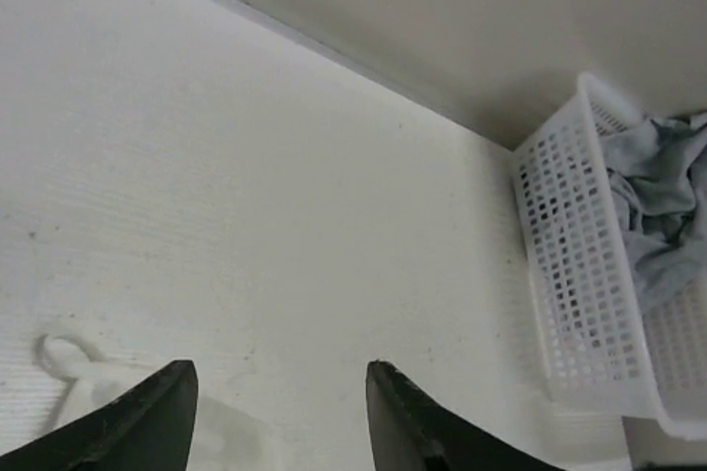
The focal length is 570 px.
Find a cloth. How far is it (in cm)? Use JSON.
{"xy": [675, 168], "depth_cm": 62.7}
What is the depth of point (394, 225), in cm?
46.4
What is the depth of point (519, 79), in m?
0.562
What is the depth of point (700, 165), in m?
0.628
